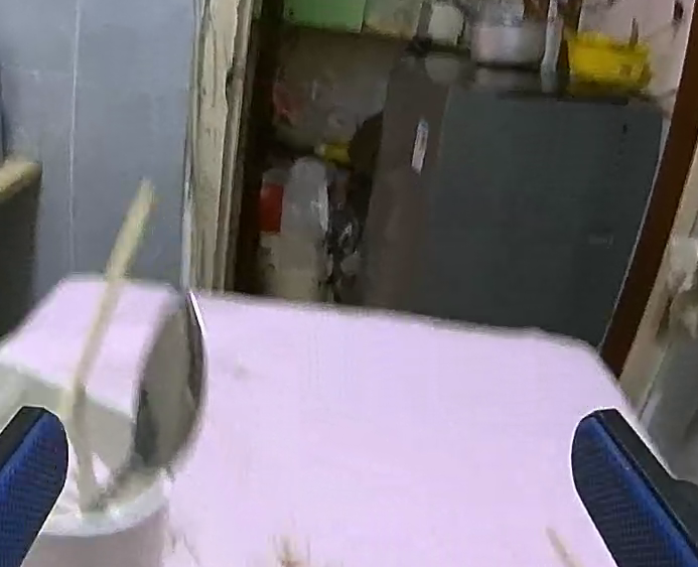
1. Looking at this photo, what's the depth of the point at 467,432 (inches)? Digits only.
15.9
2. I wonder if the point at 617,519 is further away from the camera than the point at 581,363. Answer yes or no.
No.
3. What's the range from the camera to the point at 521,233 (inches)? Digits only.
48.3
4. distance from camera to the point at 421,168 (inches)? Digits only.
48.3
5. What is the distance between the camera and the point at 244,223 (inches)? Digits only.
64.0
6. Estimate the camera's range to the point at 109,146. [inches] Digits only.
29.1
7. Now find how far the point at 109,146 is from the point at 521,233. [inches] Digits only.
32.3
